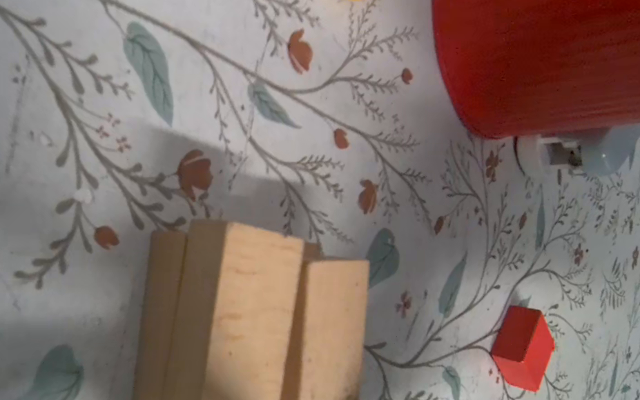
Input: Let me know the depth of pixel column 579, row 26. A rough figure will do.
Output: 19 cm
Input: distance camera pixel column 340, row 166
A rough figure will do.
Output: 17 cm
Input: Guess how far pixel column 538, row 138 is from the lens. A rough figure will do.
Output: 27 cm
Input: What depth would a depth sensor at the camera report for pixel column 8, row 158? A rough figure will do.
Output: 9 cm
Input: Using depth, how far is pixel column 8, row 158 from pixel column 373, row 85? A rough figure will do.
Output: 13 cm
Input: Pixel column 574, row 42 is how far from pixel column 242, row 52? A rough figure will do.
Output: 12 cm
